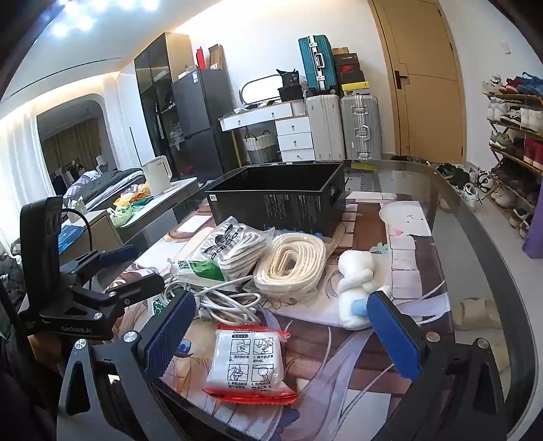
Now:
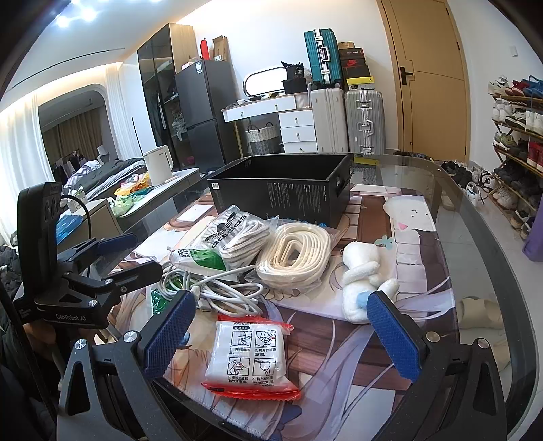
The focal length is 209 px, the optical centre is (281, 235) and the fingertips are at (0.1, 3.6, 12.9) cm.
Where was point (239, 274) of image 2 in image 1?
[237, 284]
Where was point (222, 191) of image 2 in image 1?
[219, 203]
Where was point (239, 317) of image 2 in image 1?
[238, 326]
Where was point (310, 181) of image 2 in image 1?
[304, 192]
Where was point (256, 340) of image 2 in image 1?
[254, 348]
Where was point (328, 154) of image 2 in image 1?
[323, 163]
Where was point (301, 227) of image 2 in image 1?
[297, 237]
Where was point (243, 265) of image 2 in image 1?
[241, 276]
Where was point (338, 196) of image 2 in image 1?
[332, 206]
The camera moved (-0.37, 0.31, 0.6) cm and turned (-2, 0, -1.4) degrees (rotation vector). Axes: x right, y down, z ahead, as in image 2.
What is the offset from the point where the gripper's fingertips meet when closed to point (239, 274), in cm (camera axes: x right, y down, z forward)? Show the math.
Same point in image 1: (237, 284)
Lens distortion: small
With the camera's turn undone = (237, 284) rotated by (2, 0, 1.4) degrees = (236, 275)
Disparity in x = 236 - 239 = -3 px, too small to triangulate
Estimated depth ~ 18.3 cm
Right of the camera = (x - centre x) * depth / focal length = (239 - 281) * 18.3 / 209 = -3.7 cm
Down from the camera = (y - centre y) * depth / focal length = (274 - 235) * 18.3 / 209 = 3.4 cm
Offset = (right, down, depth) - fingertips = (-3.7, 3.4, 18.3) - (0.1, 3.6, 12.9) = (-3.8, -0.2, 5.4) cm
Is that point where the fingertips would close? no
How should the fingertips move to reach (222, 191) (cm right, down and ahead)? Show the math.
Same point in image 1: (219, 203)
Lens distortion: small
With the camera's turn undone = (219, 203) rotated by (2, 0, 1.4) degrees = (220, 194)
Disparity in y = 194 - 191 = 3 px, too small to triangulate
Estimated depth ~ 27.0 cm
Right of the camera ~ -8.1 cm
Down from the camera ~ -5.9 cm
Offset = (right, down, depth) - fingertips = (-8.1, -5.9, 27.0) - (0.1, 3.6, 12.9) = (-8.2, -9.5, 14.1) cm
Is that point where the fingertips would close? no
